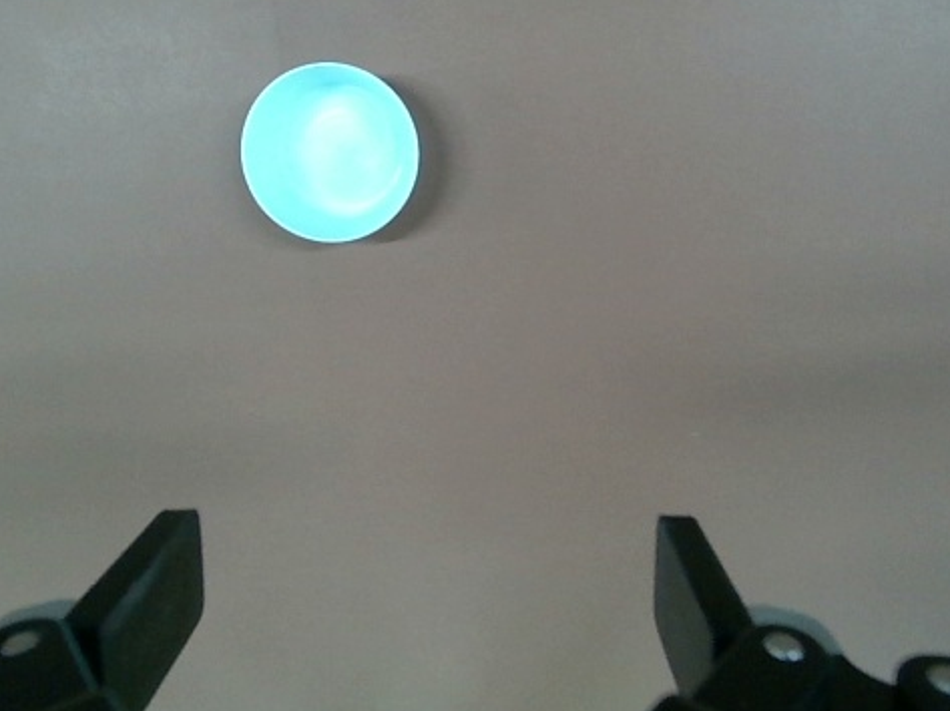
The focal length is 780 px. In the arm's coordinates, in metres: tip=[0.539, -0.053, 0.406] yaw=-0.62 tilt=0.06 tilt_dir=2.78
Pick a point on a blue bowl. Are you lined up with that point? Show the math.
Blue bowl: pixel (332, 153)
Going straight down, the gripper lands at: (500, 257)
Gap right in the picture: about -0.120 m
Gap up in the picture: about 0.077 m
Picture right, in the arm's axes = (cos(yaw), sin(yaw)) = (cos(-0.62), sin(-0.62)) = (0.814, -0.581)
Picture up, in the arm's axes = (-sin(yaw), cos(yaw)) = (0.581, 0.814)
Move = gap right * picture right + gap up * picture up = -0.120 * (0.814, -0.581) + 0.077 * (0.581, 0.814) = (-0.053, 0.132) m
Target = tip + move = (0.539, -0.053) + (-0.053, 0.132) = (0.486, 0.079) m
Length of the move = sqrt((-0.053)^2 + 0.132^2) = 0.142 m
Lined up (within 0.02 m)? 0.142 >= 0.02, so no
